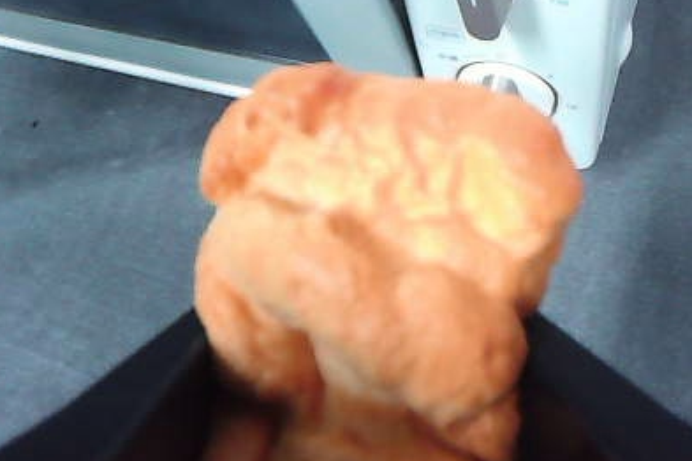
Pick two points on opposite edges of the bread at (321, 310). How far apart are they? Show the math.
Actual span ≈ 4.0 cm
Edge pixels: (196, 304), (524, 321)
Apparent span = √((524 − 196)² + (321 − 304)²) = 328 px
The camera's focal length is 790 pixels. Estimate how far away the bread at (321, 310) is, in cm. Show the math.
Depth = focal length × actual span ÷ apparent span = 790 × 4.0 ÷ 328 = 9.6 cm
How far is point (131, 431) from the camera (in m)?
0.082
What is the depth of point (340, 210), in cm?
9.4
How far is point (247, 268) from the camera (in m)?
0.093
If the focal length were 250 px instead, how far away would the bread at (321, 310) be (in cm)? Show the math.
Depth = focal length × actual span ÷ apparent span = 250 × 4.0 ÷ 328 = 3.0 cm
